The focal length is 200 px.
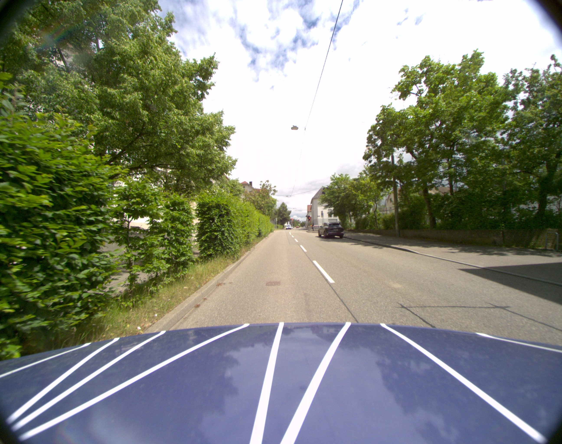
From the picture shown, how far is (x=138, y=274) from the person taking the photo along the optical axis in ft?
11.5

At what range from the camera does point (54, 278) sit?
181 centimetres

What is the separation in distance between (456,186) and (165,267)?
16.5 metres

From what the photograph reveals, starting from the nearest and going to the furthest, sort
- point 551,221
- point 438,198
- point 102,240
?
point 102,240 → point 551,221 → point 438,198

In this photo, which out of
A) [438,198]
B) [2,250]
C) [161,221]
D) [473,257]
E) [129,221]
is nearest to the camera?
[2,250]

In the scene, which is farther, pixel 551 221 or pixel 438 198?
pixel 438 198

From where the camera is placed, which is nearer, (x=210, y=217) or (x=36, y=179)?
(x=36, y=179)

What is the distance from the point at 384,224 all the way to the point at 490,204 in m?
10.4

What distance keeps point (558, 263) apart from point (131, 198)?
11818 mm

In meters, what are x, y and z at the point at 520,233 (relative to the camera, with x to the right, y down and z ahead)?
(11.22, 0.42, 9.28)

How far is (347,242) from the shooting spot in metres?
15.4

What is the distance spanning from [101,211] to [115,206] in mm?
526

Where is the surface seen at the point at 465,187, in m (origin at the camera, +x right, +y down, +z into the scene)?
(11.45, -2.26, 12.32)

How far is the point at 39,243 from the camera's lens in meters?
1.73

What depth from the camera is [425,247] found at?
35.4ft

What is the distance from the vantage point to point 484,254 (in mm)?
8219

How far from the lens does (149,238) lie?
12.9 feet

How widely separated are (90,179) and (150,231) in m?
1.79

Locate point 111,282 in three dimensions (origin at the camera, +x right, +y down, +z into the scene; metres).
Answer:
(-2.07, 0.71, 2.40)

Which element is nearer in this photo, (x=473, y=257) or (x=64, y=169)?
(x=64, y=169)

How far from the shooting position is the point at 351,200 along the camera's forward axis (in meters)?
26.4

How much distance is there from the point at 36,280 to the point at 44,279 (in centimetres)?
4

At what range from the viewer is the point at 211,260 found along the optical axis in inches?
270
